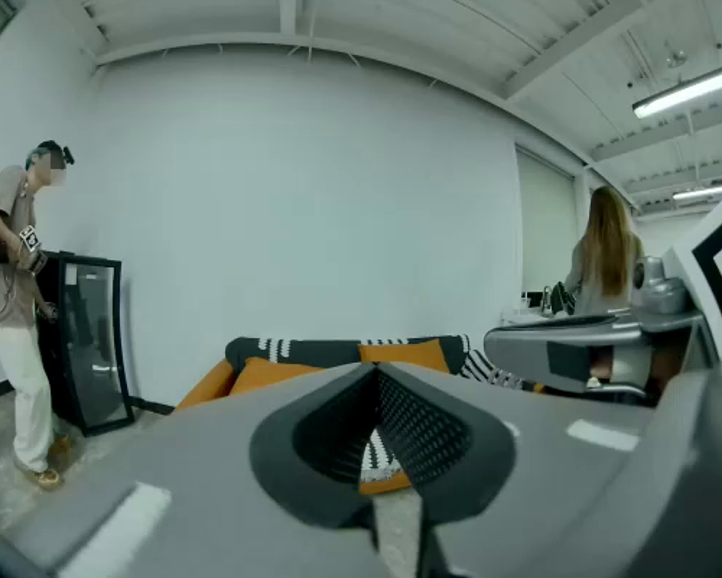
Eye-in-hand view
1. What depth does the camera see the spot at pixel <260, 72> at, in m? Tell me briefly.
I'd estimate 1.10 metres.
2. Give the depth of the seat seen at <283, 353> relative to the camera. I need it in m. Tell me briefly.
About 1.26 metres from the camera.
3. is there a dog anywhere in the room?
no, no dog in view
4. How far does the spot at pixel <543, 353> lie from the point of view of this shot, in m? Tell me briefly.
0.09 metres from the camera.
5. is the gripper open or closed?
It looks closed at the top where the dark pads meet, with a gap showing lower down.
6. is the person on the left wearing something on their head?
yes, a dark cap or headgear
